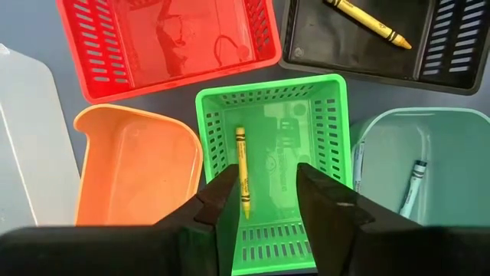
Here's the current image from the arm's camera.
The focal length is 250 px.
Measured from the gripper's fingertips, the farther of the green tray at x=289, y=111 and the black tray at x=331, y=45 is the black tray.
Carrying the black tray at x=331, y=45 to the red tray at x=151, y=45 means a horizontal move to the left in the frame.
